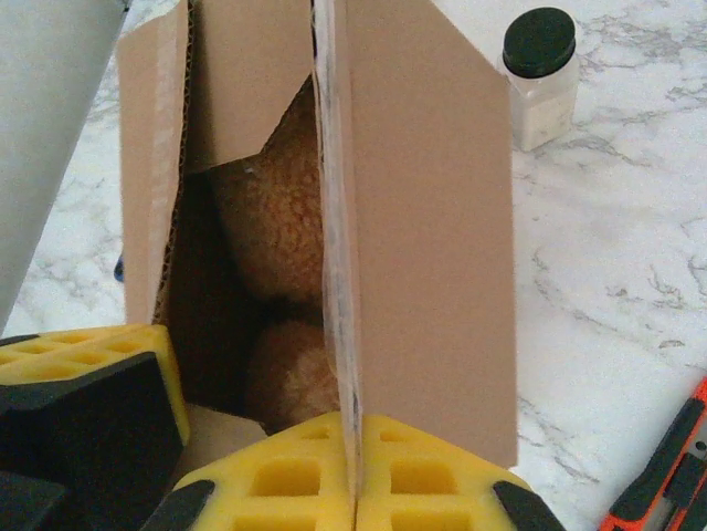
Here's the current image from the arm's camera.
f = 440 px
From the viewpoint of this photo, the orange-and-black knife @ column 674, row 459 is 26.9 cm away.
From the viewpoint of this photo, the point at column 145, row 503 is 11.6 cm away.
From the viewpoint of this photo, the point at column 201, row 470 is 6.7 cm away.
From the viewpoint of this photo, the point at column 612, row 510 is 27.6 cm away.
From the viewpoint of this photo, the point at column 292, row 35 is 13.5 cm away.
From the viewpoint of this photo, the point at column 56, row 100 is 61.6 cm away.
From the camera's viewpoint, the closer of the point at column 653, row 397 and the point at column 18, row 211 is the point at column 653, row 397.
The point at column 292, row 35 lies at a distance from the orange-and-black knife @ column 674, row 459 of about 32.1 cm.
